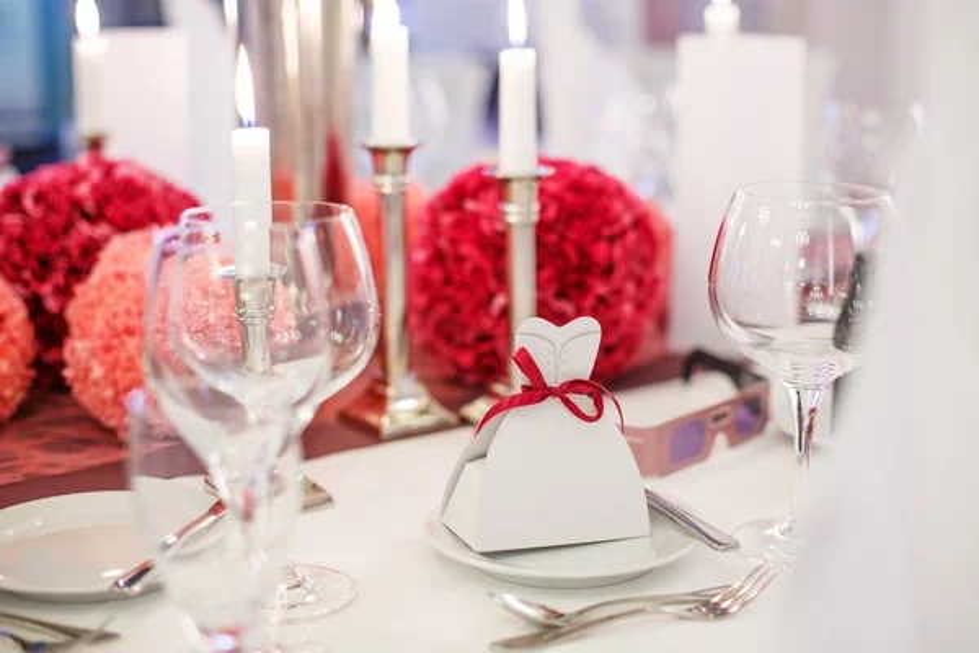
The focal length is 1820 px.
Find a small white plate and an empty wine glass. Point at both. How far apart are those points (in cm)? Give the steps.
Small white plate: pixel (568, 557), depth ≈ 101.2 cm
Empty wine glass: pixel (235, 369), depth ≈ 100.6 cm
Gap across the image ≈ 21.1 cm
Depth gap = 101.2 - 100.6 = 0.6 cm
Straight-line distance = √(gap across the image² + depth gap²) = √(21.1² + 0.6²) = 21.1 cm
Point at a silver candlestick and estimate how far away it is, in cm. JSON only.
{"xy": [397, 374], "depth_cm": 132.5}
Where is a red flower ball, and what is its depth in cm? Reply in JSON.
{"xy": [570, 268], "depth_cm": 137.2}
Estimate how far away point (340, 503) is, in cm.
113.6
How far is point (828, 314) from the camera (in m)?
1.06
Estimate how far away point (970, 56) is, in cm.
81.0
